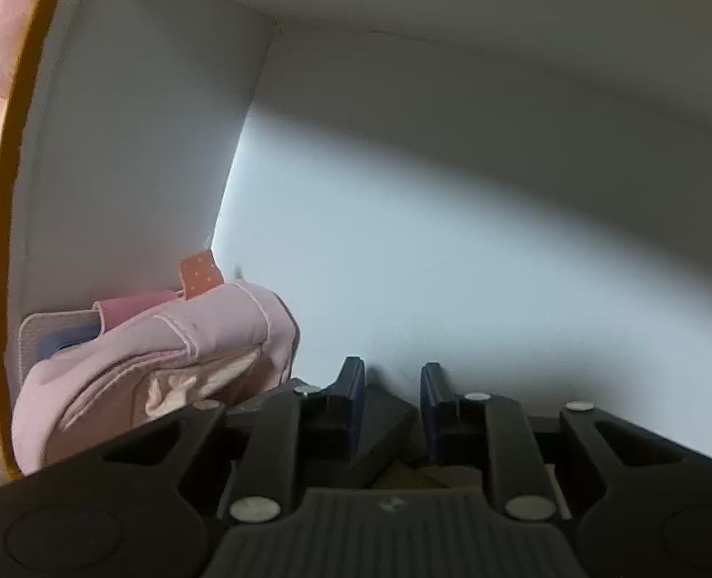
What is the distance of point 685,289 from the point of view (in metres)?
0.131

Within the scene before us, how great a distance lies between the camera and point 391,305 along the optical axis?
18.1 centimetres

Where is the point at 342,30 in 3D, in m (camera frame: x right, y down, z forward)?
(-0.007, -0.108, 0.176)

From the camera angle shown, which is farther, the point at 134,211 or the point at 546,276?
the point at 134,211

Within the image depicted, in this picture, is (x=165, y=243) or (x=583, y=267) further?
(x=165, y=243)

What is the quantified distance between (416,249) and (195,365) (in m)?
0.092

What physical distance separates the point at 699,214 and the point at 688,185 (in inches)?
0.41

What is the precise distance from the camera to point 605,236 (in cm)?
14.3

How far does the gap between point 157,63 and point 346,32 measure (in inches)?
3.10

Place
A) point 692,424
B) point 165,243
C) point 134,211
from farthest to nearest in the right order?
point 165,243 > point 134,211 > point 692,424

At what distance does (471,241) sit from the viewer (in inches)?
6.49

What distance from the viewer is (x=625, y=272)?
141 millimetres

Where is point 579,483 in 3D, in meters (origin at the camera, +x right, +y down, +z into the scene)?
(0.038, 0.035, 0.071)

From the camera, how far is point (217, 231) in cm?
22.2

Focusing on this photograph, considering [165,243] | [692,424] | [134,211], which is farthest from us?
[165,243]

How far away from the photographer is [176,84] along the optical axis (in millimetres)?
166

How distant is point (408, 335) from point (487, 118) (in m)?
0.086

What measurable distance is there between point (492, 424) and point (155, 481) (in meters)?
0.061

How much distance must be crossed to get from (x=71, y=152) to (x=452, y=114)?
0.140 meters

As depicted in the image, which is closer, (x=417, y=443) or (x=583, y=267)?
(x=583, y=267)

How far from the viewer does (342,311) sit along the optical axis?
0.191 m

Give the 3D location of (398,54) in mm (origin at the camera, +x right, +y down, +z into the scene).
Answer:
(15, -92, 168)

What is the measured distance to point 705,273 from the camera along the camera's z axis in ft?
0.416
